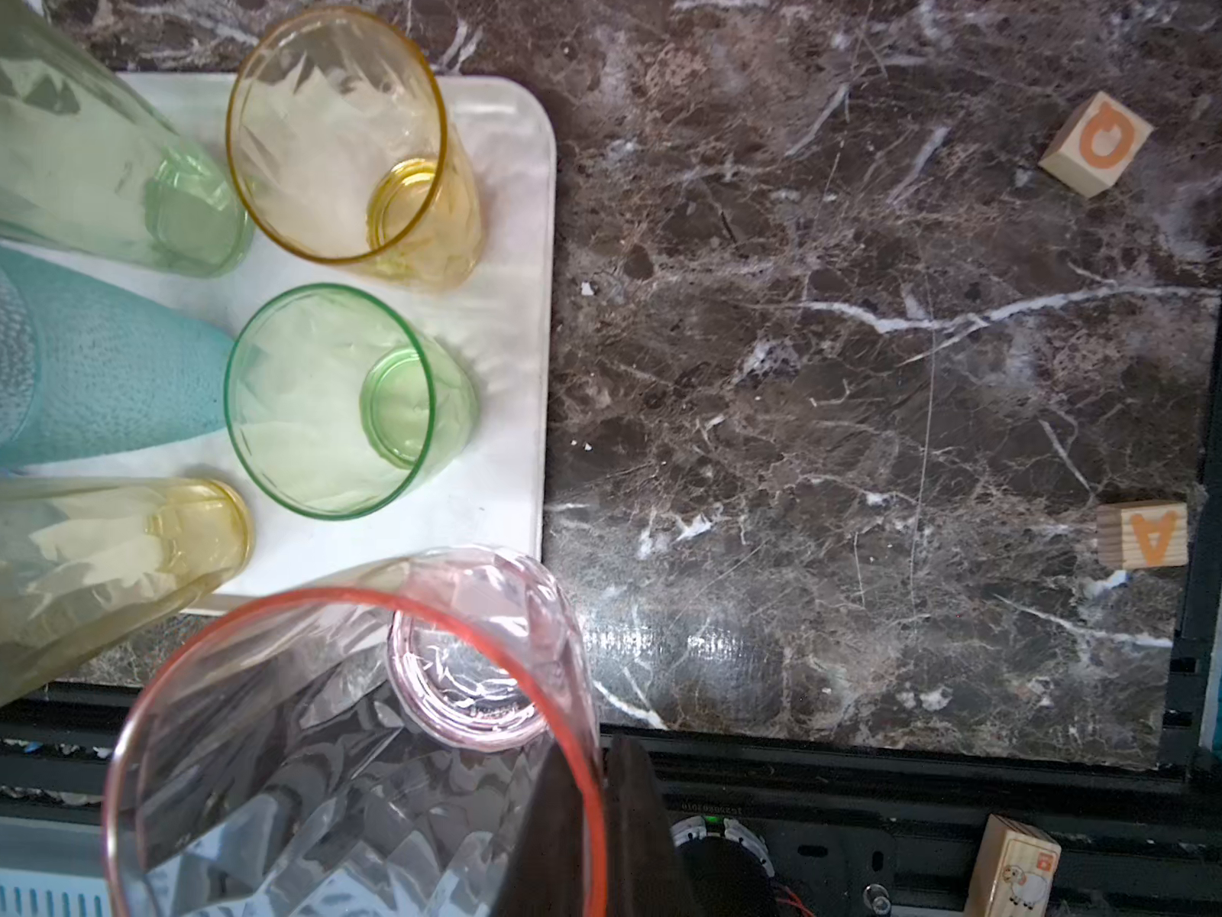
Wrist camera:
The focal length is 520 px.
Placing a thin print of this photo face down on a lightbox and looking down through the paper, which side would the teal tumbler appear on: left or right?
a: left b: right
b
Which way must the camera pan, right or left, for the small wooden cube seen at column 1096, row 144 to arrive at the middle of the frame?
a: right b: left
a
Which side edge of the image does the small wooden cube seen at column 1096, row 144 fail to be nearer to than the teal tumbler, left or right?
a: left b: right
a
